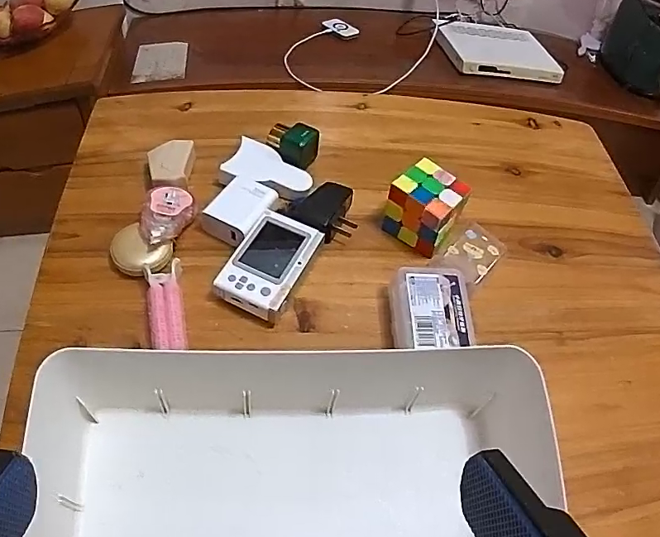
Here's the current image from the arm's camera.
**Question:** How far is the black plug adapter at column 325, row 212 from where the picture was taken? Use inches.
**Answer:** That's 17.2 in.

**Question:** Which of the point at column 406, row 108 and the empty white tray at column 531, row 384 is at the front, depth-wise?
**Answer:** Closer: the empty white tray at column 531, row 384

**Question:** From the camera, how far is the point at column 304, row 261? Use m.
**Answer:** I'd say 0.402 m.

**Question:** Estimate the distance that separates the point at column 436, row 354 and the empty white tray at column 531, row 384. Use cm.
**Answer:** It's about 6.9 cm.

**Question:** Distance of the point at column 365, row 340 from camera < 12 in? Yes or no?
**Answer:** No.

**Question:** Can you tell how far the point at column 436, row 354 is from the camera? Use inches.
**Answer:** Around 12.0 in.

